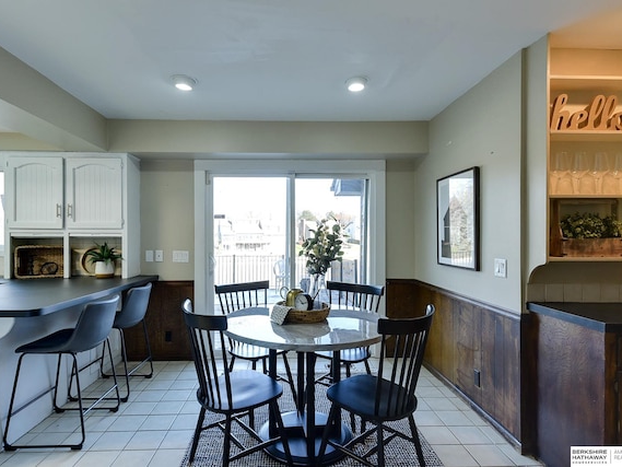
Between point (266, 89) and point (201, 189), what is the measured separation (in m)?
1.40

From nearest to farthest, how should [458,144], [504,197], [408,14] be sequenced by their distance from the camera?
[408,14]
[504,197]
[458,144]

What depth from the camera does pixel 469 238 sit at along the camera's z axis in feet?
8.72

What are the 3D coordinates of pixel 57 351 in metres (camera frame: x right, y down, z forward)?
(-1.52, 0.71, 2.08)

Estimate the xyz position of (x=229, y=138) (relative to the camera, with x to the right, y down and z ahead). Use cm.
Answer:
(-79, -91, 337)

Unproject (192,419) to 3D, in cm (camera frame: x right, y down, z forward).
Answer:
(-84, 133, 251)

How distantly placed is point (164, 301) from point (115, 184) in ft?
4.10

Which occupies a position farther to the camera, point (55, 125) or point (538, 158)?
point (55, 125)

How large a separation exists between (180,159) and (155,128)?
40cm

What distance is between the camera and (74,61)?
219cm

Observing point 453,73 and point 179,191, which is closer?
point 453,73

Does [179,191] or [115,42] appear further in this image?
[179,191]

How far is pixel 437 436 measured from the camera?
2.34 m

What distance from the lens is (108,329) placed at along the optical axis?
236 cm

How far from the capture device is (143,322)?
325cm

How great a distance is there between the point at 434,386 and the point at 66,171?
3.86 meters

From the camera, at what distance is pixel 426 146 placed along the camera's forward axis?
3.46 m

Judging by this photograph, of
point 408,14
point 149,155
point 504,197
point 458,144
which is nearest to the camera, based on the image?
point 408,14

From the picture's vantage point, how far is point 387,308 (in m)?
3.73

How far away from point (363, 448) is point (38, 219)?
132 inches

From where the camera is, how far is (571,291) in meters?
2.16

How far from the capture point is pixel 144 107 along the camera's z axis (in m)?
3.00

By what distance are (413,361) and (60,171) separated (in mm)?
3417
